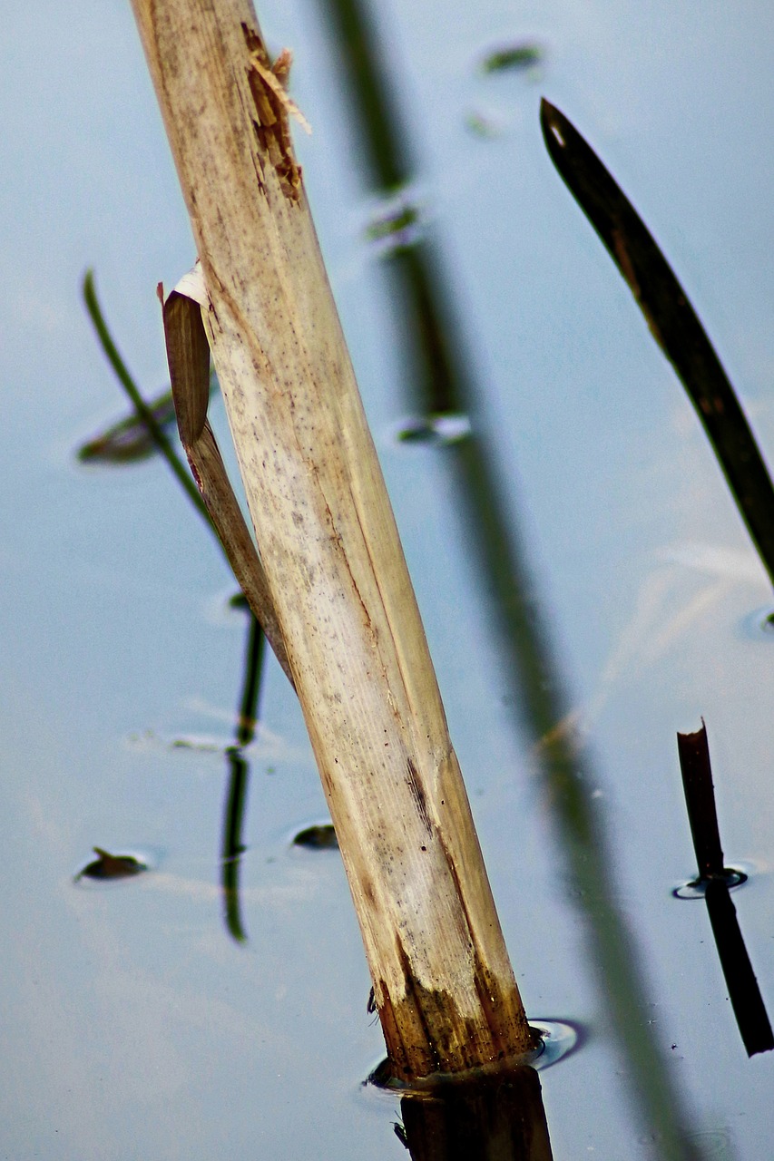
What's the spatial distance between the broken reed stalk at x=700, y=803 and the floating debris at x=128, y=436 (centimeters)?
11.9cm.
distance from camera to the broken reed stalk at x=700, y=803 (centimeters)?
17.5cm.
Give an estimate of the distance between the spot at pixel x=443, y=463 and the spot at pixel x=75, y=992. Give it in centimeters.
9.9cm.
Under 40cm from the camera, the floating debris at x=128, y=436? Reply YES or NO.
YES.
